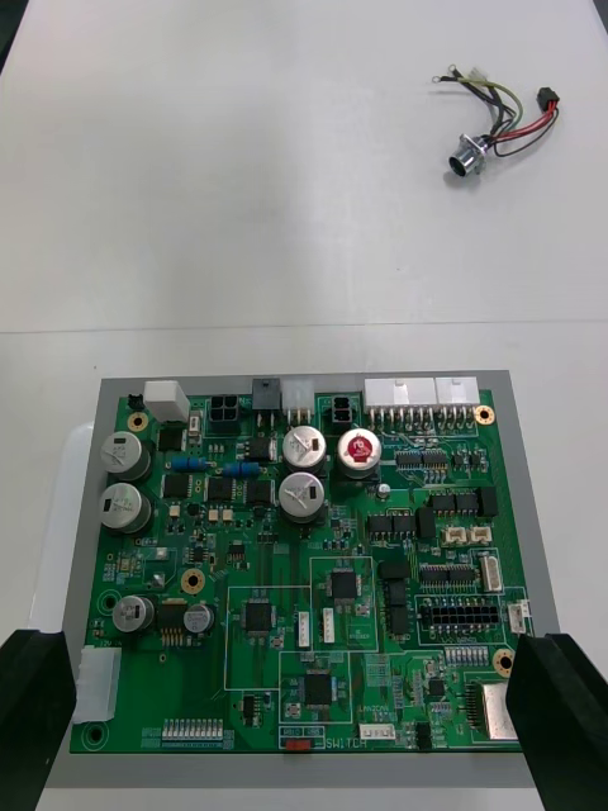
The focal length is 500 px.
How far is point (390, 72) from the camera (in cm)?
56.4
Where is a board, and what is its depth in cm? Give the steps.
Pixel: (361, 624)
Endpoints: (94, 574), (522, 571)
Size in pixels = √((522 − 94)² + (574 − 571)²) = 428 px
True size ≈ 17.3 cm
Distance from the camera = focal length × true size ÷ size in pixels = 500 × 17.3 ÷ 428 = 20.2 cm
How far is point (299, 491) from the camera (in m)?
0.198
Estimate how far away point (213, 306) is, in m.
0.427
